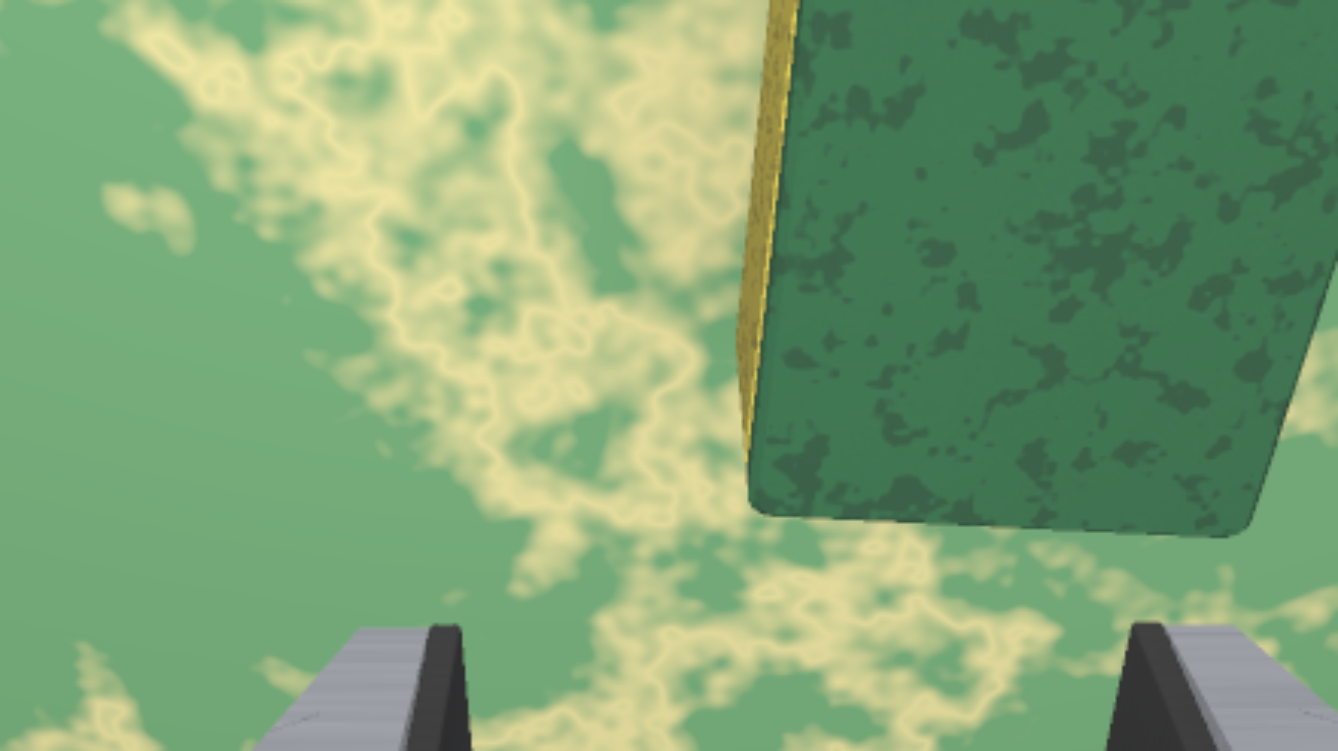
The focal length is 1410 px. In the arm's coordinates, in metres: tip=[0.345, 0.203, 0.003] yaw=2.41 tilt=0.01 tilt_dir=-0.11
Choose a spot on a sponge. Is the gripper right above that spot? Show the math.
Sponge: pixel (1078, 74)
Going straight down, the gripper lands at: (742, 214)
Offset right in the picture ≈ 0.028 m
Offset up in the picture ≈ 0.032 m
Picture right, in the arm's axes = (cos(yaw), sin(yaw)) = (cos(2.41), sin(2.41)) = (-0.744, 0.668)
Picture up, in the arm's axes = (-sin(yaw), cos(yaw)) = (-0.668, -0.744)
Move = offset right · picture right + offset up · picture up = 0.028 · (-0.744, 0.668) + 0.032 · (-0.668, -0.744) = (-0.042, -0.005) m
Goal = tip + move = (0.345, 0.203) + (-0.042, -0.005) = (0.303, 0.198) m
Distance to move = √((-0.042)² + (-0.005)²) = 0.042 m
Lined up (within 0.02 m)? 0.042 ≥ 0.02, so no
